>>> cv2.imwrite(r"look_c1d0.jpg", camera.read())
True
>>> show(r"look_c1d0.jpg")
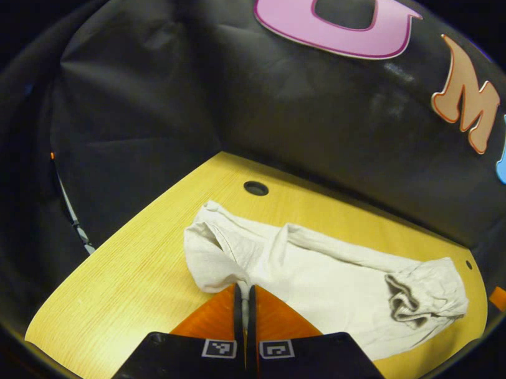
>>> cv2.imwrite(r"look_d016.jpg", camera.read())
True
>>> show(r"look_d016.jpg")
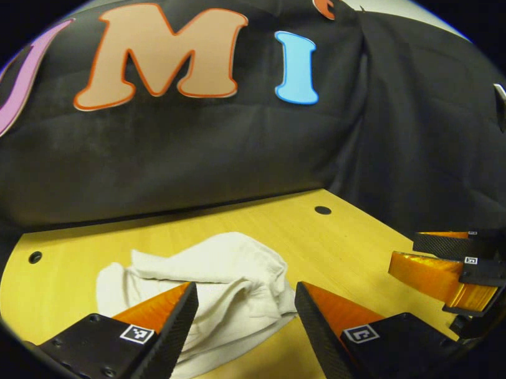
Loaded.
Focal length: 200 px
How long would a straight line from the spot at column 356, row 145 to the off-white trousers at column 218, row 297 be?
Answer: 69.7 centimetres
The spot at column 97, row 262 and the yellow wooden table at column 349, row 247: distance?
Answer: 54.7 centimetres
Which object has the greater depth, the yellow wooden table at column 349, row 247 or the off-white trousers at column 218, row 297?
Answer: the yellow wooden table
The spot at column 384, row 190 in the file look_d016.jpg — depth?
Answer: 62.6 centimetres
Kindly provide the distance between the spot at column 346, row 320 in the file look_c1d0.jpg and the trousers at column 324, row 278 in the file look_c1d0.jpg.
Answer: 5.8 centimetres
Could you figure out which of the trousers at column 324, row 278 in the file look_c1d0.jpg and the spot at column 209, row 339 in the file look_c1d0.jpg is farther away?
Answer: the trousers at column 324, row 278 in the file look_c1d0.jpg
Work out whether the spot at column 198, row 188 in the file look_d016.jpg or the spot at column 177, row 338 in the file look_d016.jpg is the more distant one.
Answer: the spot at column 198, row 188 in the file look_d016.jpg
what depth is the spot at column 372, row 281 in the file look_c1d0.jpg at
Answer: 17.9 centimetres
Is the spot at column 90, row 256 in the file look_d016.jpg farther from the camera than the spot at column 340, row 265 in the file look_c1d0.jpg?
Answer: yes
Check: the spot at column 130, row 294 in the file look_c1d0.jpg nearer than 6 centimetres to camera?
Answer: no
